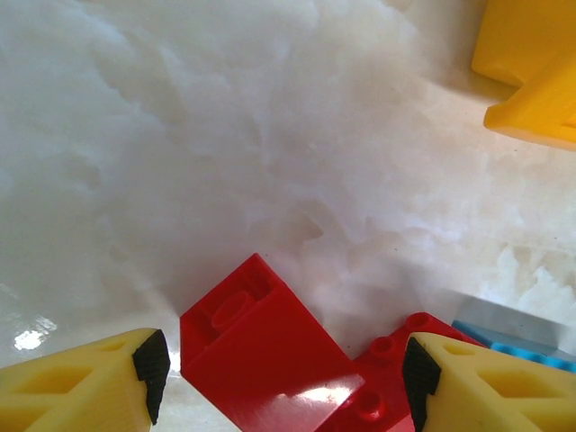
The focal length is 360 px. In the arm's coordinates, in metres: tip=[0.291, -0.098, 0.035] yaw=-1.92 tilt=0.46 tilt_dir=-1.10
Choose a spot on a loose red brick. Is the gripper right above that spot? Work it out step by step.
Loose red brick: pixel (262, 361)
Where the gripper would land: (285, 348)
Offset right in the picture ≈ -0.009 m
Offset up in the picture ≈ 0.001 m
Picture right, in the arm's axes = (cos(yaw), sin(yaw)) = (cos(-1.92), sin(-1.92)) = (-0.342, -0.940)
Picture up, in the arm's axes = (-sin(yaw), cos(yaw)) = (0.940, -0.342)
Move = offset right × picture right + offset up × picture up = -0.009 × (-0.342, -0.940) + 0.001 × (0.940, -0.342) = (0.004, 0.008) m
New position = tip + move = (0.291, -0.098) + (0.004, 0.008) = (0.295, -0.090) m
Length of the move = √(0.004² + 0.008²) = 0.009 m
Lined up (within 0.02 m)? 0.009 < 0.02, so yes
